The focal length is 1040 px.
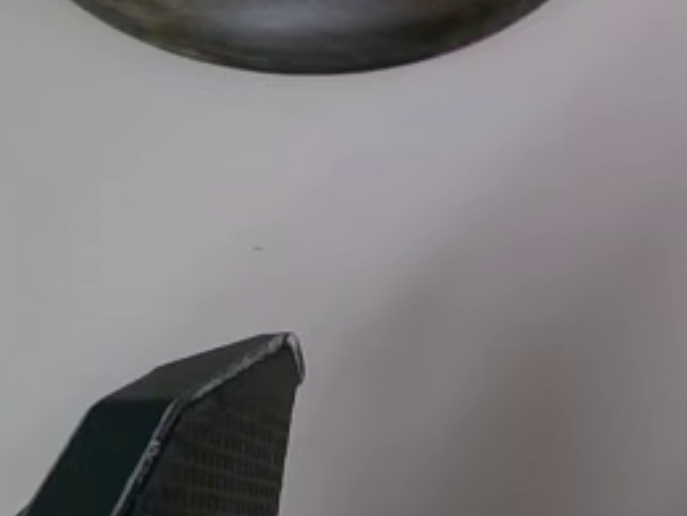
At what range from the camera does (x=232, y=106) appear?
0.206 metres

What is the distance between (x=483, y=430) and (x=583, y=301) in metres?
0.032

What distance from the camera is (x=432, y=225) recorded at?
193mm

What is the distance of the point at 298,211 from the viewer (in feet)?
0.638

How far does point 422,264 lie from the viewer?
0.189 metres

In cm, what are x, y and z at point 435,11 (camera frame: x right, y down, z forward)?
(1.9, -4.9, 20.9)

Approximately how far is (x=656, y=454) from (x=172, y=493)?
118mm

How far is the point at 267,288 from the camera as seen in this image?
0.187 meters

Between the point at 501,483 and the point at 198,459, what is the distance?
9.9 cm

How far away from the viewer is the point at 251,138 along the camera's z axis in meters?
0.202

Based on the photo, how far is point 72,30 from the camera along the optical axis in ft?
0.704

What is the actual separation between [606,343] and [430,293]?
0.108ft

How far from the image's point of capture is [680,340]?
0.594 ft

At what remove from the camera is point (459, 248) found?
0.191 m

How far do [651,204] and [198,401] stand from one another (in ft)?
0.449

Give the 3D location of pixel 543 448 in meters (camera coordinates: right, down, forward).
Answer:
(0.034, 0.032, 0.171)

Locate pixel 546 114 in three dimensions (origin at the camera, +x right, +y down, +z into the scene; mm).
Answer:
(40, -29, 205)
